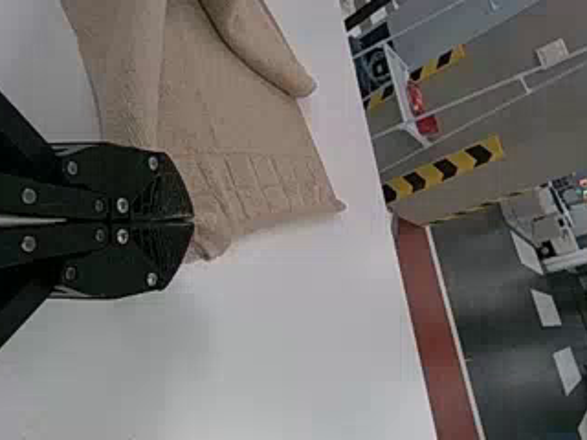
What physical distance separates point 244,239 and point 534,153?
7.154 feet

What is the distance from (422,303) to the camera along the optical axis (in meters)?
2.56

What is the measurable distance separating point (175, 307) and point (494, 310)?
13.774 ft

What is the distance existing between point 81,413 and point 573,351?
8498 millimetres

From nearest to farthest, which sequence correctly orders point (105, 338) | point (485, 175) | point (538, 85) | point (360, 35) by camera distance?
1. point (105, 338)
2. point (538, 85)
3. point (485, 175)
4. point (360, 35)

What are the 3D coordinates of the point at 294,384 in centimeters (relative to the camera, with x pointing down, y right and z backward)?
(13.0, 0.1, -31.6)

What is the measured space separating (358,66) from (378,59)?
0.543 ft

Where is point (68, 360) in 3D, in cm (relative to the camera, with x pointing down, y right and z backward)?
(7.1, -11.3, -21.0)

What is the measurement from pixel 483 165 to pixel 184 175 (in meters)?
2.13

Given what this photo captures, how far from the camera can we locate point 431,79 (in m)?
2.29

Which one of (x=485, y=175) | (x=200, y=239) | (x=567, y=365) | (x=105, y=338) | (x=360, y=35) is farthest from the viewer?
(x=567, y=365)

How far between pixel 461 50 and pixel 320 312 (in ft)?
7.59

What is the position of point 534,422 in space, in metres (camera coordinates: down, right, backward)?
(1.917, 2.275, -3.566)

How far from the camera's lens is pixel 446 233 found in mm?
3457

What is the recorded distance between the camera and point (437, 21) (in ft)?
7.30

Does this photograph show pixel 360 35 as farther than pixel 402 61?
Yes

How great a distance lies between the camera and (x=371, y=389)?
38.5cm

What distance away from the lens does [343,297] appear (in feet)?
1.32

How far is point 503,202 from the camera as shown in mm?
6145

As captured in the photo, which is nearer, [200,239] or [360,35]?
[200,239]

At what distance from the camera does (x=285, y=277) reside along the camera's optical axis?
349mm

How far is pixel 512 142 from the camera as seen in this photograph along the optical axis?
1916 millimetres

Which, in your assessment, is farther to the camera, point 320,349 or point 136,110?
point 320,349
